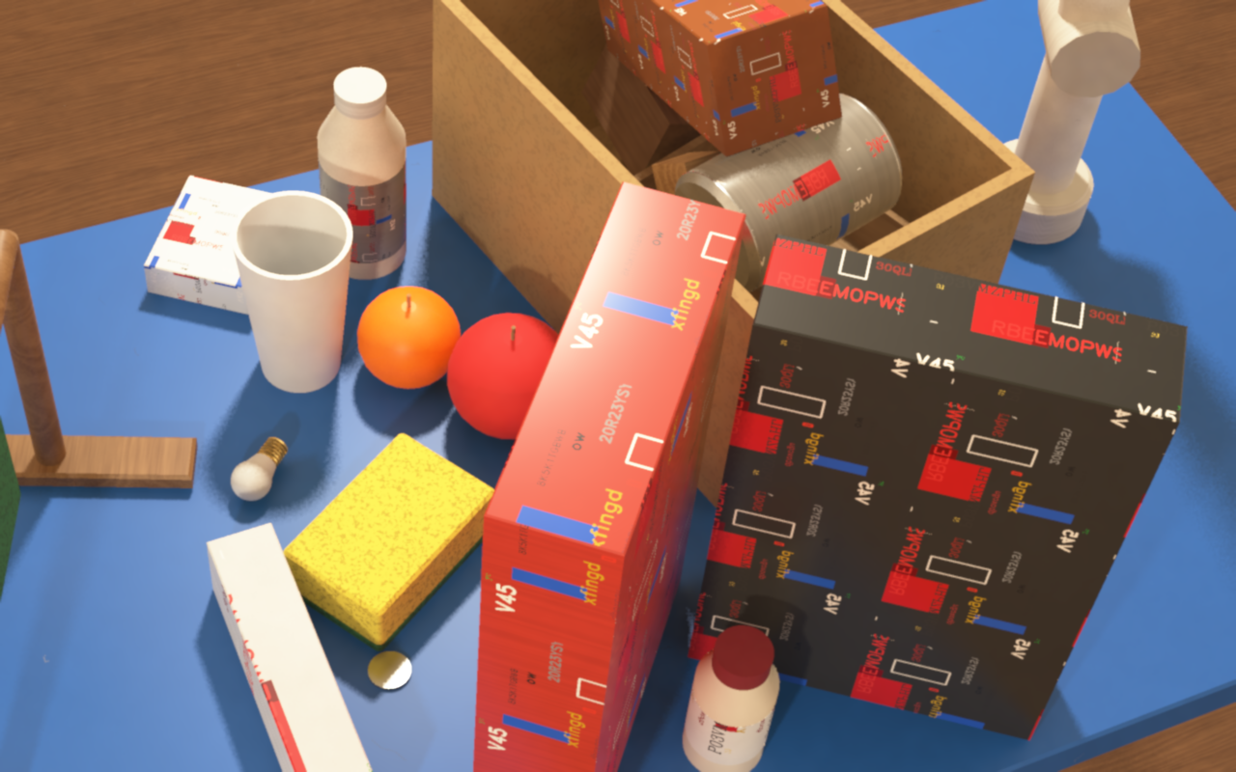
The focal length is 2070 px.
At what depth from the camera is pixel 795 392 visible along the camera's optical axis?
94.1 centimetres

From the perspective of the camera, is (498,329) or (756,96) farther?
(498,329)

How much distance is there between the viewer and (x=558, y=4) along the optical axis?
126.8 cm

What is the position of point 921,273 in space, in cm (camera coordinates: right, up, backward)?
(13.8, 5.1, -93.8)

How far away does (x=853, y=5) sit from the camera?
8.611 feet

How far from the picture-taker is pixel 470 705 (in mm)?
1105

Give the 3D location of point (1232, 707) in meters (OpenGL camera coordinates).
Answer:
(0.599, -0.314, -2.018)

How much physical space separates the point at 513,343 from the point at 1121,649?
38.3 centimetres

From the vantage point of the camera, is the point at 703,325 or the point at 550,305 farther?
the point at 550,305

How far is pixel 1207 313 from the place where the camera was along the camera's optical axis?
52.05 inches

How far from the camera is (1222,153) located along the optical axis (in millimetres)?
2505

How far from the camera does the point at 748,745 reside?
41.93 inches

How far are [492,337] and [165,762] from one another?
296 mm

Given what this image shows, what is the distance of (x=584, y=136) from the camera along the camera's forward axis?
1138mm

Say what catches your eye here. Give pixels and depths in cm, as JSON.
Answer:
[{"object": "box", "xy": [603, 490], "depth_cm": 82.8}, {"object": "bottle", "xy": [366, 171], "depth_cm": 121.2}]

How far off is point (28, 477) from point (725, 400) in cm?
39.4

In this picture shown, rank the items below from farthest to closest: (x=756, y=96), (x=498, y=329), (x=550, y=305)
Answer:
(x=550, y=305) → (x=498, y=329) → (x=756, y=96)

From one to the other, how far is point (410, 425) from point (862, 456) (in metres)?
0.347
